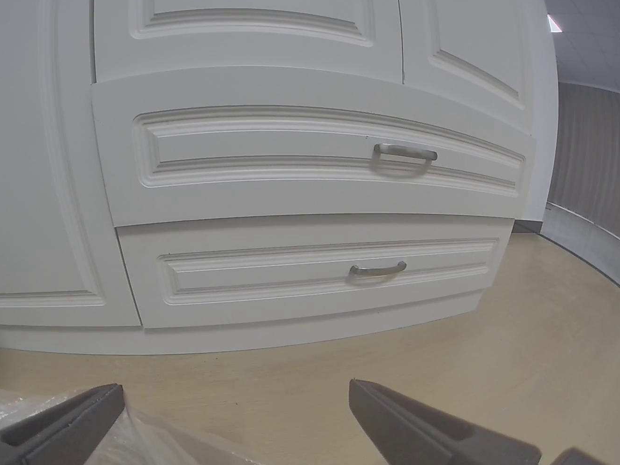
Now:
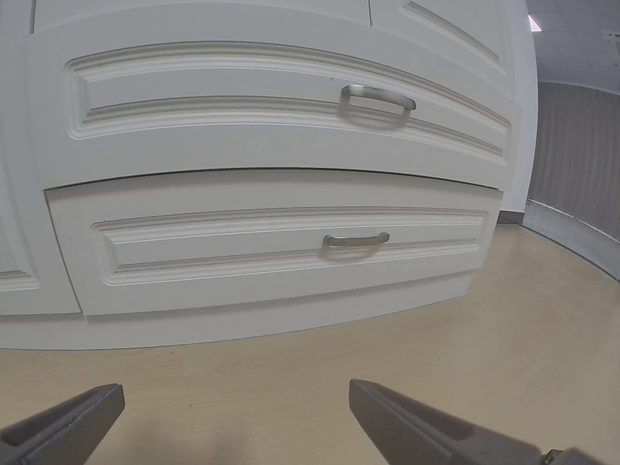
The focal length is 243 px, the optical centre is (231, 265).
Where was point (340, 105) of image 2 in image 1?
[372, 160]
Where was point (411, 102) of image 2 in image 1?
[433, 153]
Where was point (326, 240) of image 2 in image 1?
[352, 269]
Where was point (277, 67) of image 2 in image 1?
[320, 128]
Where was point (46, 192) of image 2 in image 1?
[117, 229]
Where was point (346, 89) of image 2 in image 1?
[377, 147]
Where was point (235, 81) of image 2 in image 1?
[285, 142]
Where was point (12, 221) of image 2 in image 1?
[82, 250]
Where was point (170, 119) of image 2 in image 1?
[229, 174]
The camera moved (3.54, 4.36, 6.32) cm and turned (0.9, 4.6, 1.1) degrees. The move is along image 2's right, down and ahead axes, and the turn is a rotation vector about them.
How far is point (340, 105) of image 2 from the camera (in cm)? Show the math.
Match in image 1: (372, 160)
Lens distortion: too large to triangulate
Depth ~ 23.1 cm
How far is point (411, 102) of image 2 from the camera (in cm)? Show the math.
Match in image 1: (433, 153)
Lens distortion: too large to triangulate
Depth ~ 22.4 cm
